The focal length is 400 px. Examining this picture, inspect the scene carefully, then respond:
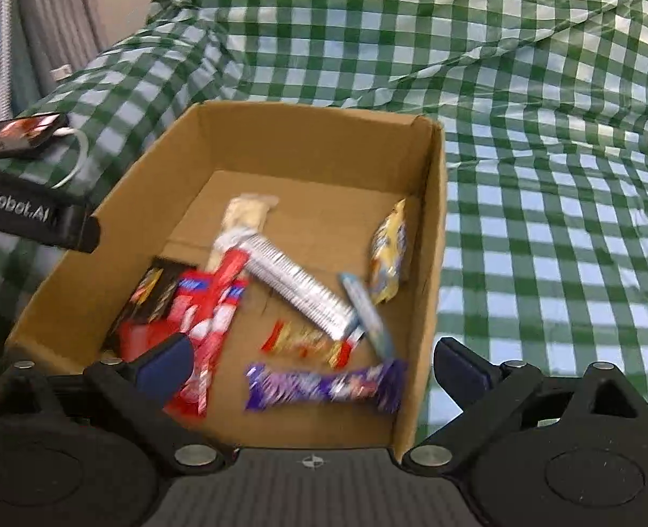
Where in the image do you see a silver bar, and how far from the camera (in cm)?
(297,288), 34.1 cm

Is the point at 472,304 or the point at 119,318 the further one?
the point at 472,304

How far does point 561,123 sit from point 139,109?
0.66 metres

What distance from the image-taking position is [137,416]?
6.7 cm

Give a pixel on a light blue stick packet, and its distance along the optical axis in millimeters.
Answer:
[366,312], 341 millimeters

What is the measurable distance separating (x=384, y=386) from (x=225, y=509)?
0.799ft

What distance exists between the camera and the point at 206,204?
45.2cm

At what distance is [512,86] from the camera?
1.883ft

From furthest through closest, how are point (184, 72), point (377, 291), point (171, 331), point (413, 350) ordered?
point (184, 72) > point (377, 291) > point (171, 331) > point (413, 350)

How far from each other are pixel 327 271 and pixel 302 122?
0.17 meters

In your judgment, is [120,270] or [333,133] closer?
[120,270]

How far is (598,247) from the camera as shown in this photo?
1.354ft

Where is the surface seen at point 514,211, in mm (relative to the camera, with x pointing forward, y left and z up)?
(461, -241, 63)

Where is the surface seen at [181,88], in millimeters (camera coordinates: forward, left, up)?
(546, 219, 268)

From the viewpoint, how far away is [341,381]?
0.28 meters

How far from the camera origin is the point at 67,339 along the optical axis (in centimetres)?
27.8

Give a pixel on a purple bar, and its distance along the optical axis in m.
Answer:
[324, 387], 0.278 m

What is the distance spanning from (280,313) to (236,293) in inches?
1.71

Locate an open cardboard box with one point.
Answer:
[433,219]

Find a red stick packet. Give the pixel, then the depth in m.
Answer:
(225, 294), 0.334 m

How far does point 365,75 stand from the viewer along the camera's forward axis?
613mm

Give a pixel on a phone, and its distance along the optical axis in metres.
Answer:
(19, 134), 0.343 metres

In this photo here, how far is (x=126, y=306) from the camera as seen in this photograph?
1.112ft
